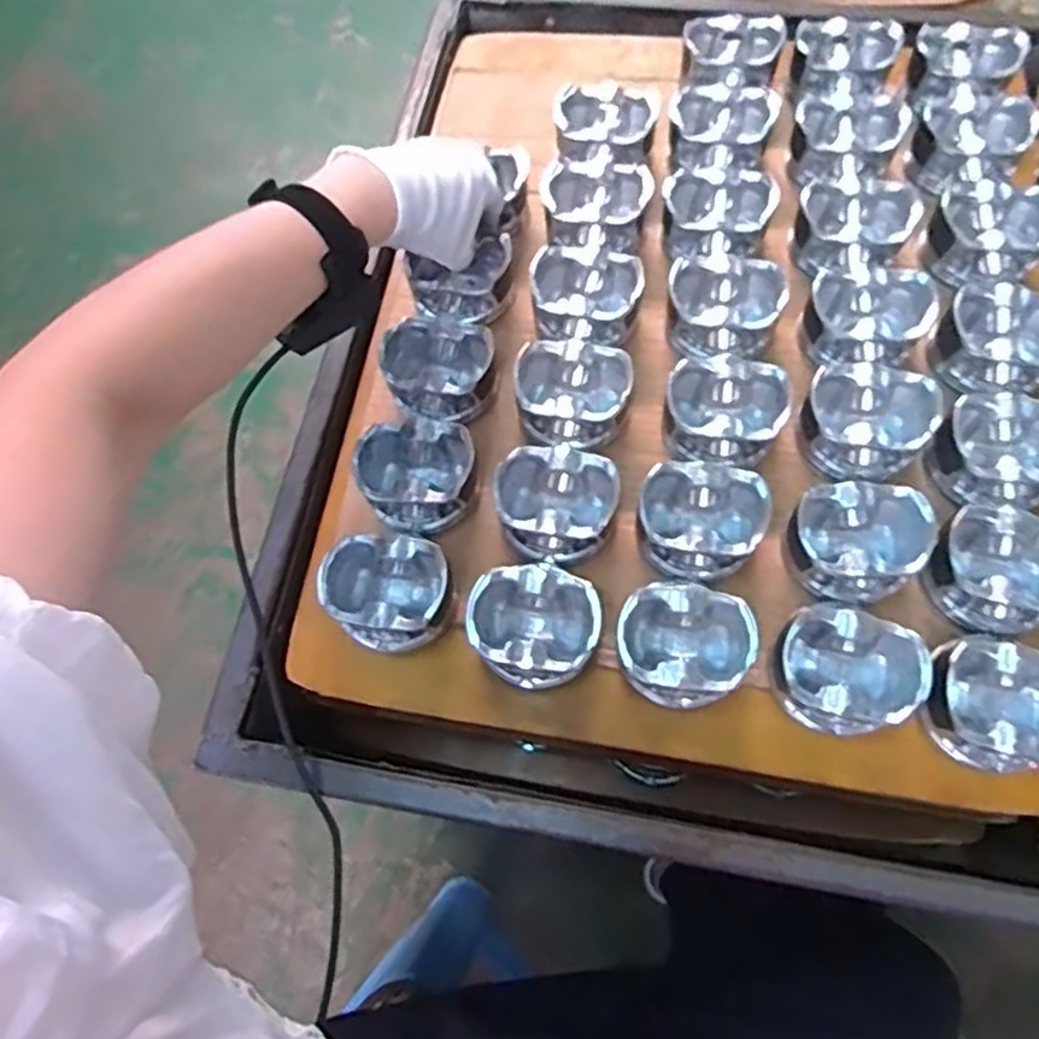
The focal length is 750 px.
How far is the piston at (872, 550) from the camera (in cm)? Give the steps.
Opposite edges: (786, 540), (937, 540)
Physical span ≈ 9.8 cm
Span in pixels = 937 - 786 = 151 px
Depth = focal length × physical span / span in pixels = 750 × 9.8 / 151 = 48.7 cm
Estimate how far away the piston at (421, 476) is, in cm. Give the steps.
Opposite edges: (352, 476), (475, 476)
Physical span ≈ 8.7 cm
Span in pixels = 475 - 352 = 123 px
Depth = focal length × physical span / span in pixels = 750 × 8.7 / 123 = 53.0 cm
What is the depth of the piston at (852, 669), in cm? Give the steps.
Opposite edges: (772, 669), (932, 669)
Physical span ≈ 9.9 cm
Span in pixels = 932 - 772 = 160 px
Depth = focal length × physical span / span in pixels = 750 × 9.9 / 160 = 46.4 cm
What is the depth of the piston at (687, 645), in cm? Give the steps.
Opposite edges: (615, 645), (759, 645)
Physical span ≈ 9.1 cm
Span in pixels = 759 - 615 = 144 px
Depth = focal length × physical span / span in pixels = 750 × 9.1 / 144 = 47.4 cm
